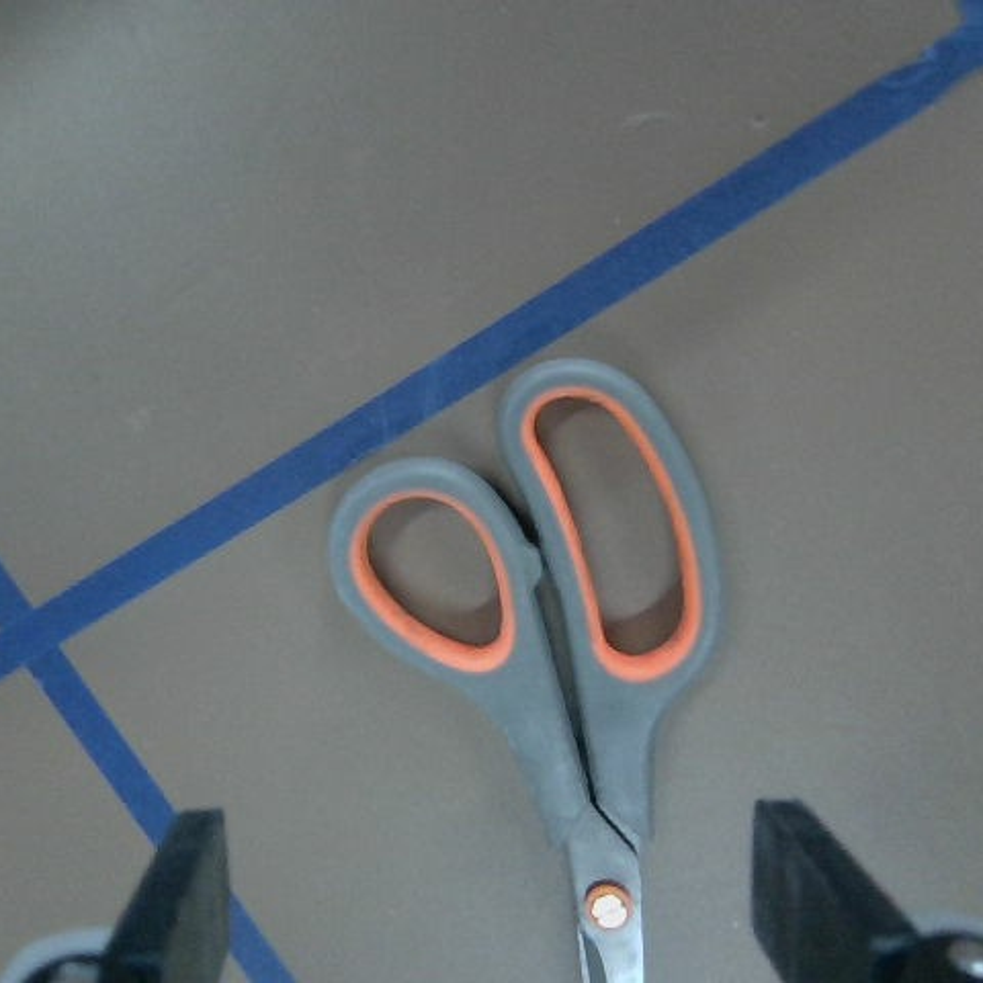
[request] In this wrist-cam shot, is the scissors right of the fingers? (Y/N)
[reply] Y
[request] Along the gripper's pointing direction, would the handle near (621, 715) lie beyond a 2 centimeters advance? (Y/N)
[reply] Y
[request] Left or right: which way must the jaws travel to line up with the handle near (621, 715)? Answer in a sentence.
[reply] Relative to my fingers, the handle near (621, 715) is on my right.
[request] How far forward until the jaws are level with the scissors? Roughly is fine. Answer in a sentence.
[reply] Looking down the gripper's axis, the fingertips are behind the scissors by 6 centimeters.
